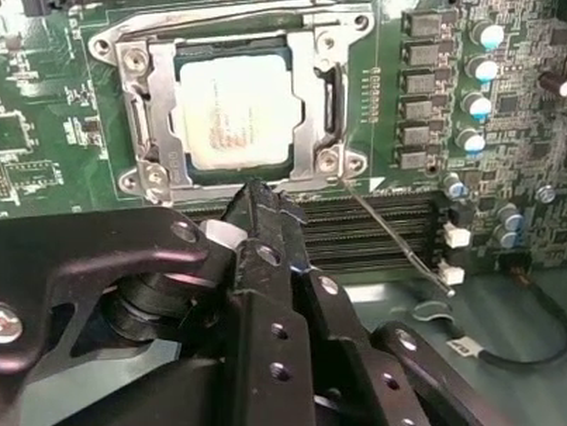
Between point (328,137) and point (106,65), how far is it? Use m. Just the number.
0.09
Between point (231,17) and point (106,59), how far is it? Use m. Just the number.
0.05
Between point (397,215) and point (472,94), how far is it? Use m. Just the number.
0.06
Is distance camera to point (397,215) smaller than 0.3m? True or false?
True
What depth does the camera see point (168,273) at? Use m. Just the number.
0.10
What is the depth value of point (231,17)? Use m. Just the number.
0.20
Could you estimate how far point (106,59) is from the camera? Use m. Just the number.
0.20
